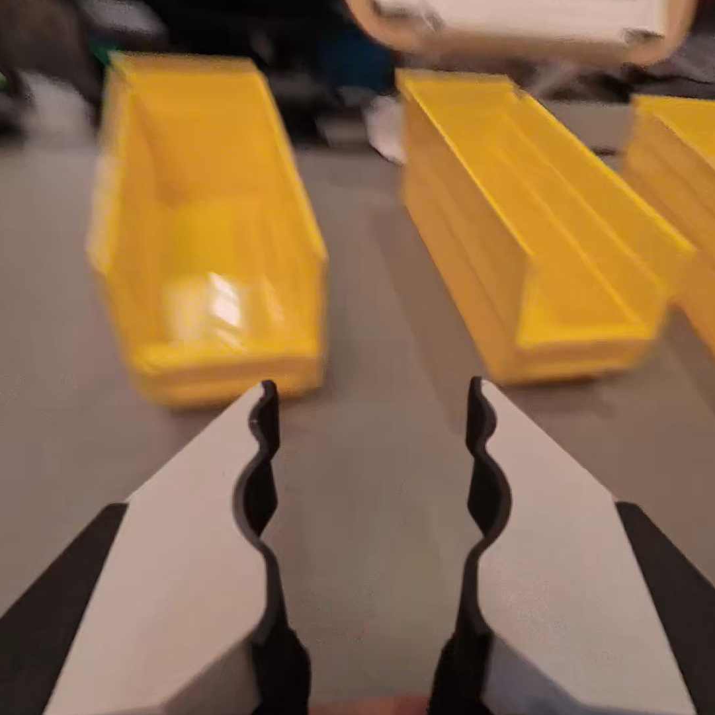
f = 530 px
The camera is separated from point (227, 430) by 112 mm.
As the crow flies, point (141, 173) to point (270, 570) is 411 mm.
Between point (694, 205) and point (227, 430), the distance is 448 mm.
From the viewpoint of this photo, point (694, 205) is 428 mm away.
